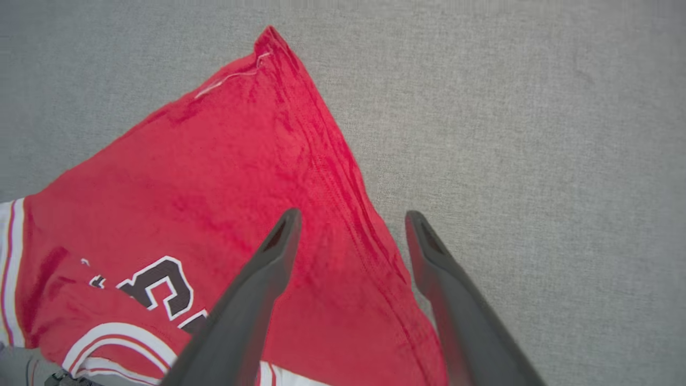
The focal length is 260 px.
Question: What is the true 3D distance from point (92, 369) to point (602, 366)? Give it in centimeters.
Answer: 41.1

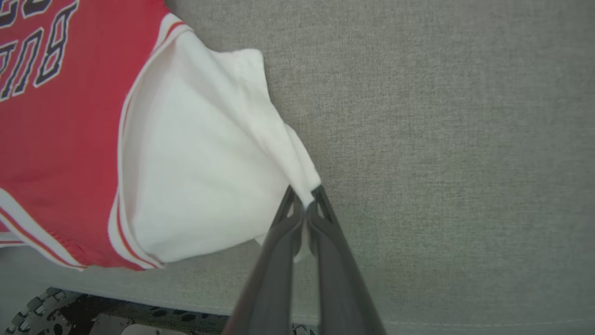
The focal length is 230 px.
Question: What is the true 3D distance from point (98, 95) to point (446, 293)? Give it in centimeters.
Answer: 24.8

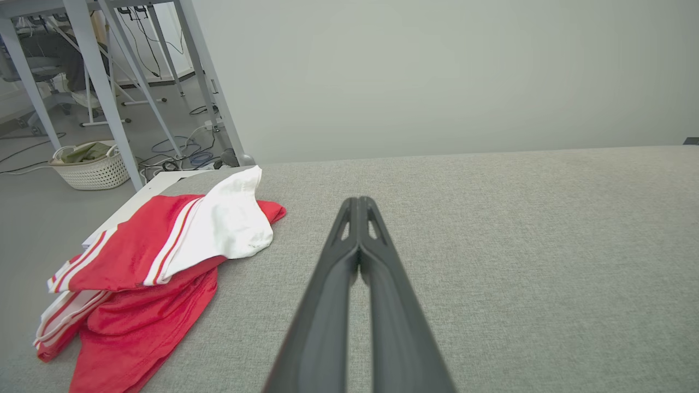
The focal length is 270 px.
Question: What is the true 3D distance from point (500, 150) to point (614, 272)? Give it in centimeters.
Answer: 47.8

